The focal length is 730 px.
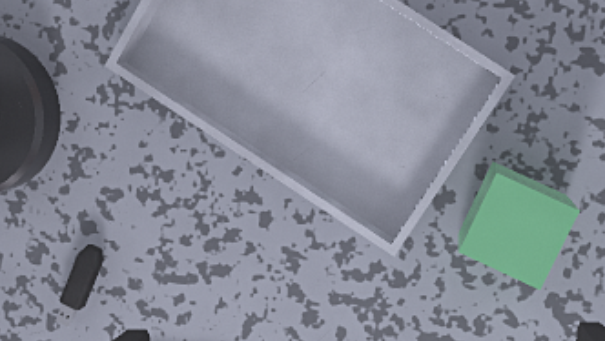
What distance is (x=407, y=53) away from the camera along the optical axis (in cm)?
37.2

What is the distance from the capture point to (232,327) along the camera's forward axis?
1.368ft

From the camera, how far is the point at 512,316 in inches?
15.05

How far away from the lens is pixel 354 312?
0.401m

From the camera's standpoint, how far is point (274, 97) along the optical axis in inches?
15.36

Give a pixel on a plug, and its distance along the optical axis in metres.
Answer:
(79, 283), 0.421 metres

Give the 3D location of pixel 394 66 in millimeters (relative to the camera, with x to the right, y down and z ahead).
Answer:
(48, -54, 374)

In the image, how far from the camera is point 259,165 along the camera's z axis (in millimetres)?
384

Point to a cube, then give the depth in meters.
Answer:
(516, 225), 0.334 meters

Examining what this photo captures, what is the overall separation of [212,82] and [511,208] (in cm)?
17.1

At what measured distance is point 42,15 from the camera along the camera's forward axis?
415 mm

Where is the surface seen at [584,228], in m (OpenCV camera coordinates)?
(0.146, 0.030, 0.368)

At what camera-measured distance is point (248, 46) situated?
38.9 centimetres

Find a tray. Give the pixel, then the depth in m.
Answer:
[307,68], 0.384 m
